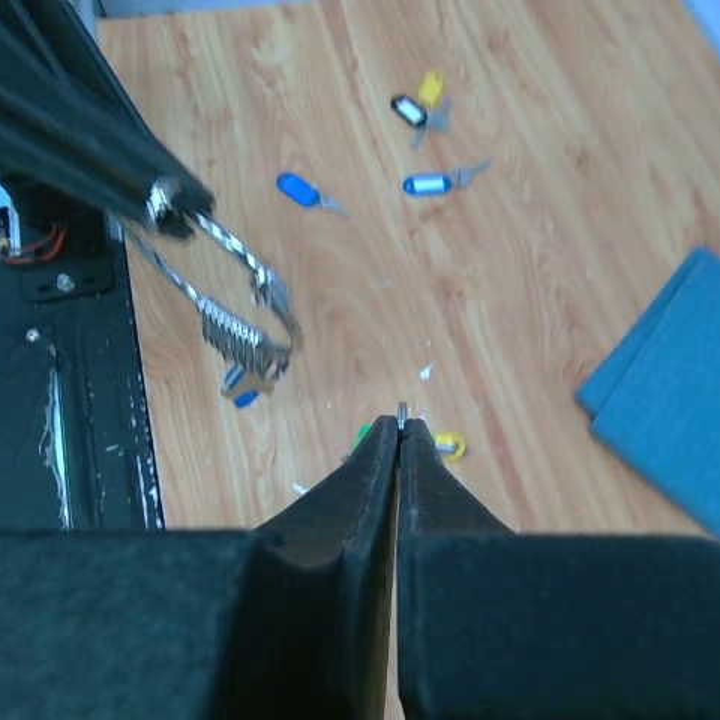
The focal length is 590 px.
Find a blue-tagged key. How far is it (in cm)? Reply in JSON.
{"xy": [302, 191], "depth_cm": 56.0}
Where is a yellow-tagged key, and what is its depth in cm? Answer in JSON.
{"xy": [432, 89], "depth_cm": 63.1}
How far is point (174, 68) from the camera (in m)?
0.61
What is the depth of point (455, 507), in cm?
8.8
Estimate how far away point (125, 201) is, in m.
0.14
